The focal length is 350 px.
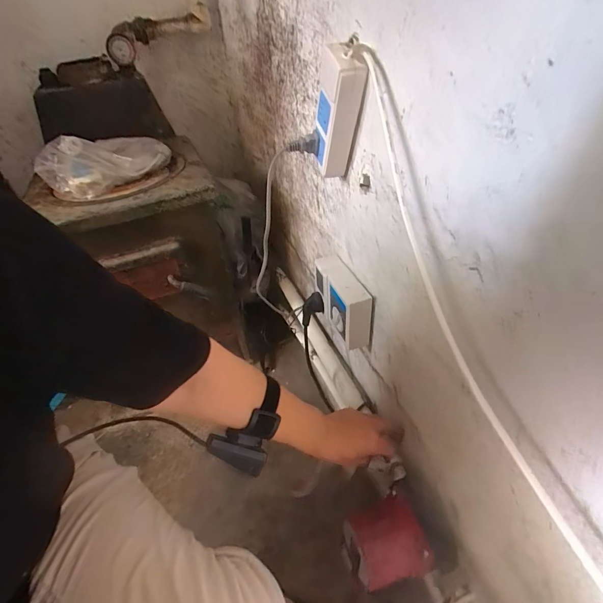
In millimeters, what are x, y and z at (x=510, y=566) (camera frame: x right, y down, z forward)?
(204, 259, 340)

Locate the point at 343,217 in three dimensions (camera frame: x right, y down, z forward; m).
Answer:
(0.060, -0.119, 0.493)

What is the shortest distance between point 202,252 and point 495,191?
1.859 feet

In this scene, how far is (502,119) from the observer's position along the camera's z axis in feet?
0.719

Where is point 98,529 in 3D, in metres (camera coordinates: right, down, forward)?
(-0.177, 0.199, 0.303)

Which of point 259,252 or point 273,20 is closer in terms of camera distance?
point 273,20

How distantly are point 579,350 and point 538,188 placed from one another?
102 mm

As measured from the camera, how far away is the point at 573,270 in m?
0.203

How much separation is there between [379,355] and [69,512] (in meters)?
0.397

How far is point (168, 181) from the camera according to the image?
63.4cm

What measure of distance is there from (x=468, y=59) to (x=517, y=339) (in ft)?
0.647

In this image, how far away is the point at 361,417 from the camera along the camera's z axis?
475mm

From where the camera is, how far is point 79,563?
28.3 centimetres

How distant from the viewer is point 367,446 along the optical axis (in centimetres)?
44.3

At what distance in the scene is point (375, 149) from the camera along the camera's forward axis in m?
0.364

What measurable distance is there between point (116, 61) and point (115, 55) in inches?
0.50

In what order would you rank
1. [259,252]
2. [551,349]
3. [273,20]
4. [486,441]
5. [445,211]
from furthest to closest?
[259,252], [273,20], [486,441], [445,211], [551,349]

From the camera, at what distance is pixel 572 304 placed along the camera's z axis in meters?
0.209

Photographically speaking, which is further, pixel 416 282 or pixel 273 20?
pixel 273 20

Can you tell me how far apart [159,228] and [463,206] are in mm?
567

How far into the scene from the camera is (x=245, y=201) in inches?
35.96

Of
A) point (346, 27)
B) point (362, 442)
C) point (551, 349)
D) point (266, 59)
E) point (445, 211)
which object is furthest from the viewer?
point (266, 59)
